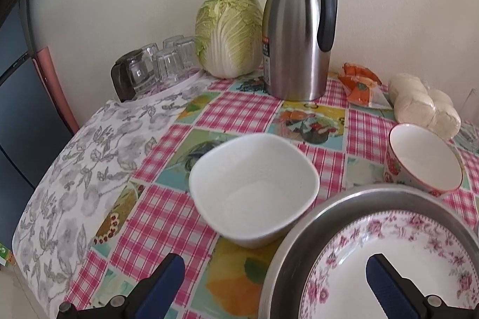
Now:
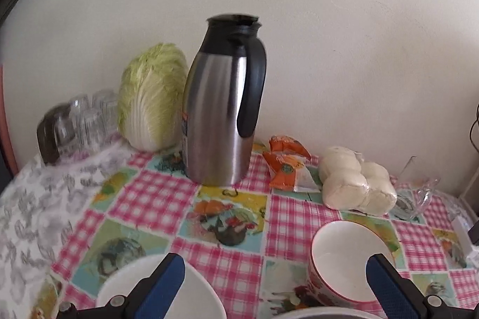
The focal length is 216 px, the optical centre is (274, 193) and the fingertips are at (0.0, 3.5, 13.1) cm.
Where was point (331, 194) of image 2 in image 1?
[402, 109]
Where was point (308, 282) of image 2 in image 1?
[385, 175]
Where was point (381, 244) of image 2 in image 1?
[449, 149]
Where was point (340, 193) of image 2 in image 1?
[410, 109]
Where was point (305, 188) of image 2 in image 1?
[378, 104]
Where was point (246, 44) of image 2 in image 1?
out of view
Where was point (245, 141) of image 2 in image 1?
[324, 57]
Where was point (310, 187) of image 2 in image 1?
[383, 104]
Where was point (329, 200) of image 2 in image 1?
[401, 115]
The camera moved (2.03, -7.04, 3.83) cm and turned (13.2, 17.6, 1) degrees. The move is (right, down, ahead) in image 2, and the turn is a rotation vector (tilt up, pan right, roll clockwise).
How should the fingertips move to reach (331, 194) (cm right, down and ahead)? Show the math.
In image 1: (402, 109)
Lens distortion: too large to triangulate
Estimated depth ≈ 34.9 cm
Right of the camera ≈ 9.5 cm
Down from the camera ≈ 0.1 cm
From the fingertips = (right, down, depth) − fingertips = (9.5, 0.1, 34.9) − (0.0, 3.5, 13.1) = (9.5, -3.4, 21.8) cm
Between the fingers? no
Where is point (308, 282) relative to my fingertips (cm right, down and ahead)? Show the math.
In image 1: (385, 175)
Lens distortion: too large to triangulate
Estimated depth ≈ 25.4 cm
Right of the camera ≈ 4.3 cm
Down from the camera ≈ 11.2 cm
From the fingertips = (right, down, depth) − fingertips = (4.3, 11.2, 25.4) − (0.0, 3.5, 13.1) = (4.3, 7.7, 12.3) cm
Between the fingers? no
